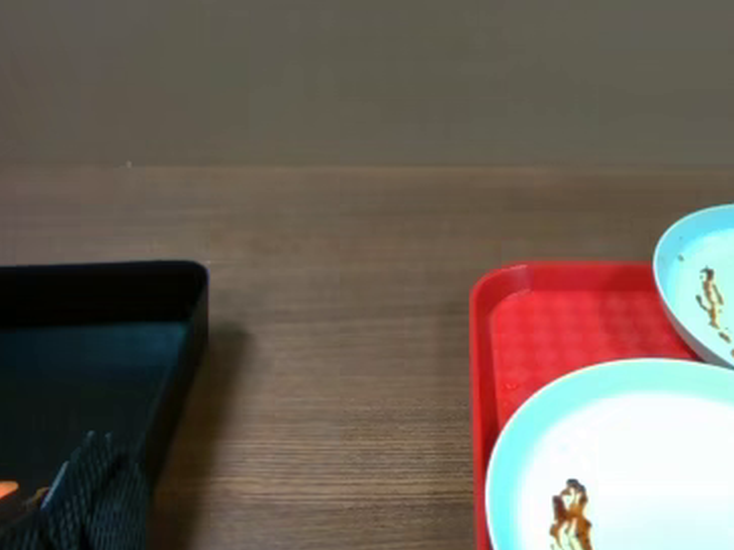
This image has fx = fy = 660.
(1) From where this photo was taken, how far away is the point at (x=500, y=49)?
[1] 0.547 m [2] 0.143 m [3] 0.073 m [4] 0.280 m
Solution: [1] 0.547 m
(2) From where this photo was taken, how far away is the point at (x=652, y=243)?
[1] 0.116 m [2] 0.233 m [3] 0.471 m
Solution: [3] 0.471 m
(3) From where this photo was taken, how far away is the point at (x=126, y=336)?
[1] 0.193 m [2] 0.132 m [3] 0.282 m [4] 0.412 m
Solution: [4] 0.412 m
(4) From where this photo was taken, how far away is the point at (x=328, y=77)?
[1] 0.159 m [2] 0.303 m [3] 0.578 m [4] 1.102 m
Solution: [3] 0.578 m
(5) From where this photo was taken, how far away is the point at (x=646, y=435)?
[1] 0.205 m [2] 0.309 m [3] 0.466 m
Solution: [2] 0.309 m
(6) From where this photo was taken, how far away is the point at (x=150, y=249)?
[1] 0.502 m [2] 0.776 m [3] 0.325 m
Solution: [1] 0.502 m
